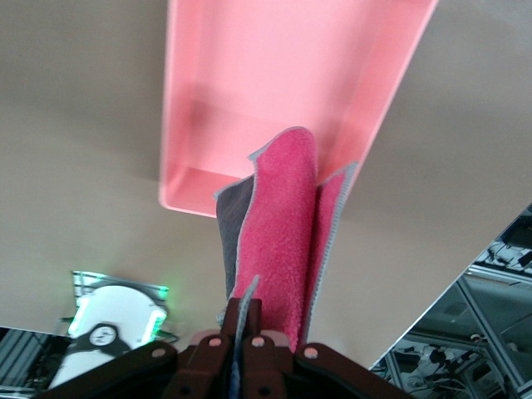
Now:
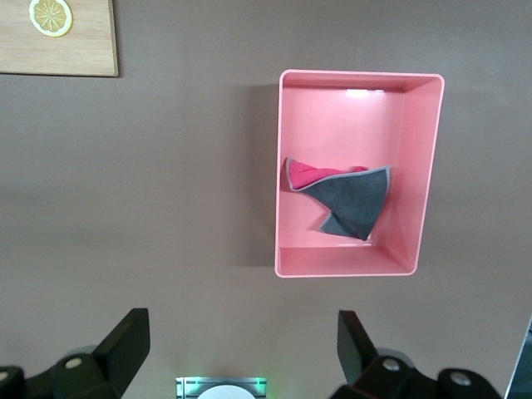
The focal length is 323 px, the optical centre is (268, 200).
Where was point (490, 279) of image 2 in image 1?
[420, 248]
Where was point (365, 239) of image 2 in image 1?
hidden
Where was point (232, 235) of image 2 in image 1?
[132, 140]
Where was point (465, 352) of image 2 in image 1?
[371, 303]
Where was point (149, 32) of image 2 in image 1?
out of view
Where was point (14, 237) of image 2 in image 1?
out of view
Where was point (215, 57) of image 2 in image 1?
out of view
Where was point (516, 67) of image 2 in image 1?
out of view
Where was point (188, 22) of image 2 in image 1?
out of view
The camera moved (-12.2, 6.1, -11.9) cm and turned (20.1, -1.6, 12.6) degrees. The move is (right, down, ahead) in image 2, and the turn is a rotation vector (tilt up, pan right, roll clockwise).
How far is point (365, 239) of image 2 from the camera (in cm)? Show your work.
Match in image 1: hidden, so can't triangulate
Depth by eye ≈ 61.0 cm
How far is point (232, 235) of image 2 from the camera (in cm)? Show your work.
Match in image 1: (132, 140)
Lens distortion: small
Without the rotation = (132, 140) rotated by (-20.1, 1.6, -12.6) degrees = (144, 284)
Shift in x = 144 - 232 = -88 px
Pixels from centre = 144 - 268 = -124 px
Depth = (focal length · move right - pixels from centre · move ahead) / shift = (323 · (-12.2) - (-124) · (-11.9)) / (-88) = (-3940.6 - 1475.6) / (-88) = -5416.2 / (-88) = 61.5 cm
